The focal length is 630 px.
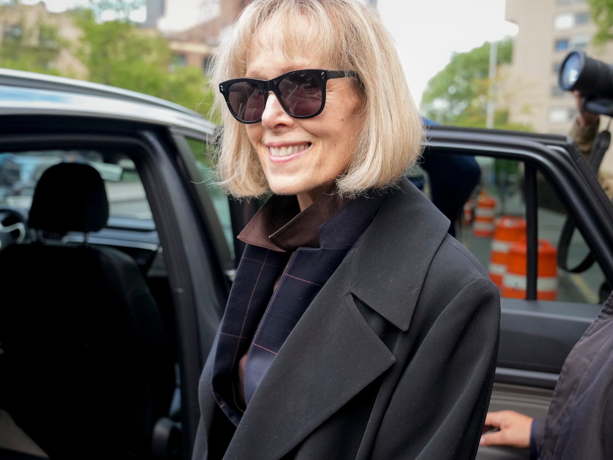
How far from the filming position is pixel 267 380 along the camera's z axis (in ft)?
4.34

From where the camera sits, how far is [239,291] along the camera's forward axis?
1.63 m

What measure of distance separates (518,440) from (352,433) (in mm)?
724

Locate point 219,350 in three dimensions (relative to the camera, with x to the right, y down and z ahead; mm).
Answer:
(-222, 307, 1593)

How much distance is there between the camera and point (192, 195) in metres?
2.40

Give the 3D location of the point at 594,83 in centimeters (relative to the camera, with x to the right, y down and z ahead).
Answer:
(114, -58, 248)

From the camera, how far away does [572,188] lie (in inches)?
82.9

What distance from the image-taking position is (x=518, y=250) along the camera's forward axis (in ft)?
8.09

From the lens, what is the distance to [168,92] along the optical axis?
23254 mm

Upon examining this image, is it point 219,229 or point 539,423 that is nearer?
point 539,423

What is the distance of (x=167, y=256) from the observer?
234cm

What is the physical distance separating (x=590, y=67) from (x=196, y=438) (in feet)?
6.51

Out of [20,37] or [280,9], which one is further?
[20,37]

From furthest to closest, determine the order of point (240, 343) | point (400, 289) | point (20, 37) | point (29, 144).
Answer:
1. point (20, 37)
2. point (29, 144)
3. point (240, 343)
4. point (400, 289)

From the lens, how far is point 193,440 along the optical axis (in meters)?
2.21

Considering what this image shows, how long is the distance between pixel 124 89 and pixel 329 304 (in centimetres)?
134

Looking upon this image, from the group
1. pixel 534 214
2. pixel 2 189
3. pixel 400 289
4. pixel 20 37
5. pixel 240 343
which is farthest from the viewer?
pixel 20 37

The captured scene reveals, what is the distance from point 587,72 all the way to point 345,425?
1.84m

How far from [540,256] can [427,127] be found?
77 centimetres

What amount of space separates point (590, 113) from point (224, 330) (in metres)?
2.00

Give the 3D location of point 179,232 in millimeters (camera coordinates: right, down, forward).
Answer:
(-470, 8, 2317)

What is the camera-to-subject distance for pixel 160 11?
1115 inches

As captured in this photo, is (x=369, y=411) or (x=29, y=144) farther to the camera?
(x=29, y=144)
